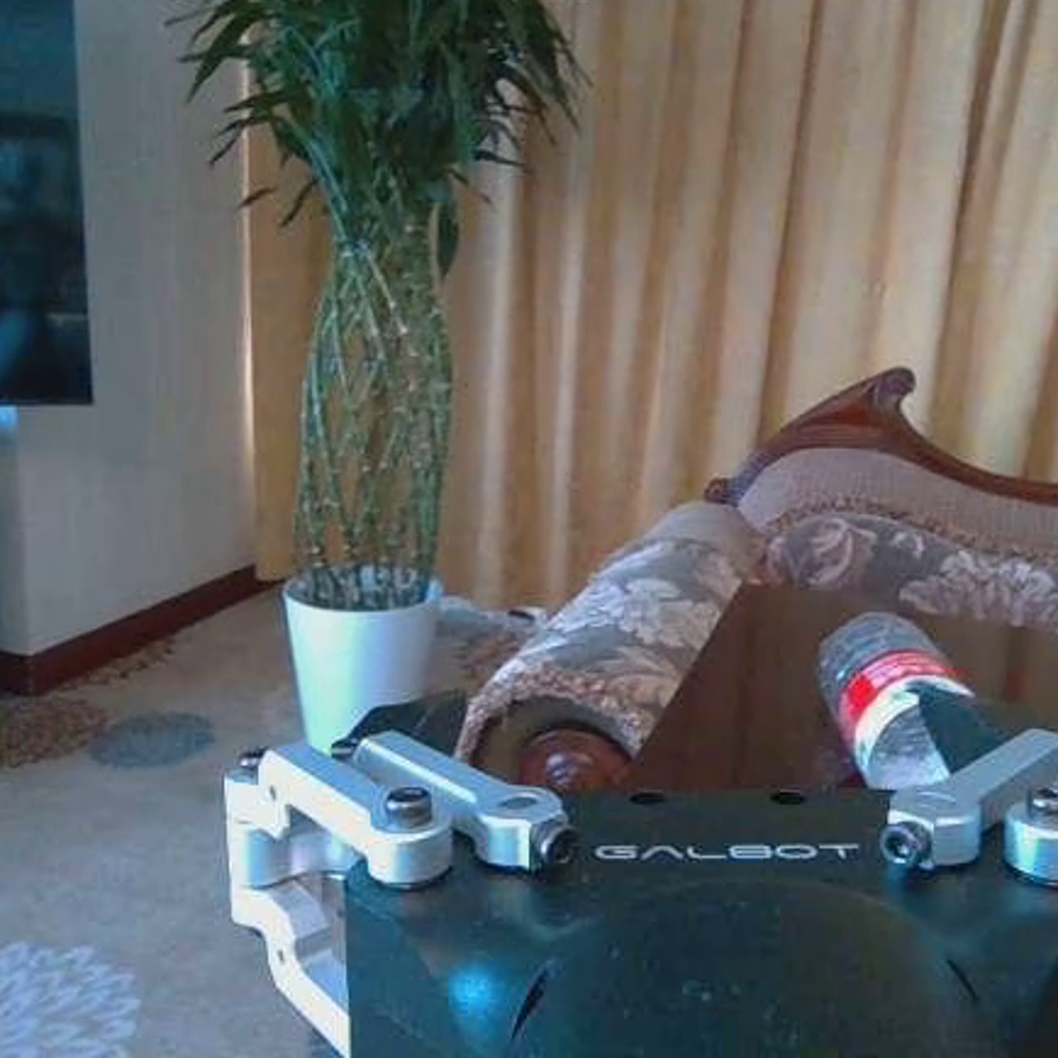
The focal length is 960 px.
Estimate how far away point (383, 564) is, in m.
2.002
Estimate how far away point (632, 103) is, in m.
2.372
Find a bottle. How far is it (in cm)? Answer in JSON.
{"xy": [878, 656], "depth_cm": 47.6}
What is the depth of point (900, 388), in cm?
183.6
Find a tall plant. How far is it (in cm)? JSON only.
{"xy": [386, 23], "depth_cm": 170.0}
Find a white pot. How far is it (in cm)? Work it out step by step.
Pixel: (359, 661)
Edge pixels: (293, 665), (427, 665)
Size in the image = 427 - 293 = 134 px
Actual size ≈ 27.3 cm
Depth = focal length · actual size / size in the image = 960 · 27.3 / 134 = 195.6 cm
